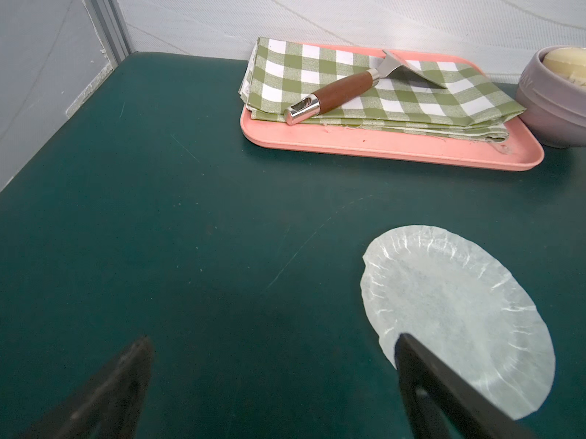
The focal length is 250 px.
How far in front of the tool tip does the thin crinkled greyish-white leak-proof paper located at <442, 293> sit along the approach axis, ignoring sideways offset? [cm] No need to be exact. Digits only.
7

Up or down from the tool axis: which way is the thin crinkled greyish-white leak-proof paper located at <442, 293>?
down

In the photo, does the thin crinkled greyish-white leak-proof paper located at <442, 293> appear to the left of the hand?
no

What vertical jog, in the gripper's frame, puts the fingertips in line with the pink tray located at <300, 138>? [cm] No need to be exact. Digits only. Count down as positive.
-4

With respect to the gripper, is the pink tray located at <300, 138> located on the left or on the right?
right

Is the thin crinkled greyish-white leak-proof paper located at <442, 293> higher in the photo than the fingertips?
yes

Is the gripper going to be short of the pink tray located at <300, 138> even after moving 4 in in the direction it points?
yes

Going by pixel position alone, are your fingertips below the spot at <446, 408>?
no

